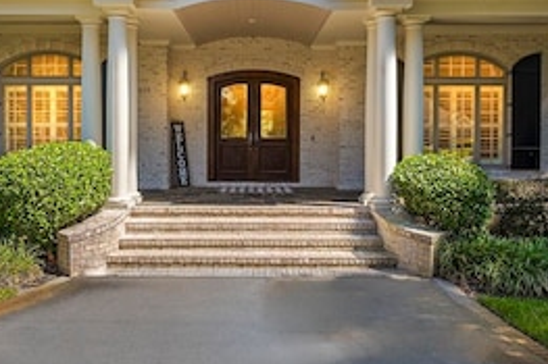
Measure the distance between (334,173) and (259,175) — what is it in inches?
69.9

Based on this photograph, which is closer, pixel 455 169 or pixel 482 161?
pixel 455 169

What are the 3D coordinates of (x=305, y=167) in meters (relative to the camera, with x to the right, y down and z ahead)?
(0.70, -0.40, 12.63)

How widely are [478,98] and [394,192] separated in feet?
18.2

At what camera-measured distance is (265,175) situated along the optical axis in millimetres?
12861

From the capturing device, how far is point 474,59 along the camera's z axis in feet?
41.5

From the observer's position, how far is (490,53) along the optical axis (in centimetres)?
1246

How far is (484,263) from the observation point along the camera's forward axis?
7028 millimetres

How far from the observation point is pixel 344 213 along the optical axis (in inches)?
345

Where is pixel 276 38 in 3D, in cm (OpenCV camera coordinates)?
(2, -338, 1224)

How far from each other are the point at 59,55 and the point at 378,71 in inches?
306

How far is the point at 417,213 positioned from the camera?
7982 millimetres

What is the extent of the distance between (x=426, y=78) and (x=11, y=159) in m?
9.21

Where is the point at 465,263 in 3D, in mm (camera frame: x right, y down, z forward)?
(2449, 1006, 7135)

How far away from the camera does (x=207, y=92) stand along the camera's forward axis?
41.1 feet

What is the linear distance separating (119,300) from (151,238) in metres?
1.97

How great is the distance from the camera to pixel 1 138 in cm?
1228

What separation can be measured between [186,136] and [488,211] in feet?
23.6

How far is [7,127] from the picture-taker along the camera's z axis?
12353 millimetres
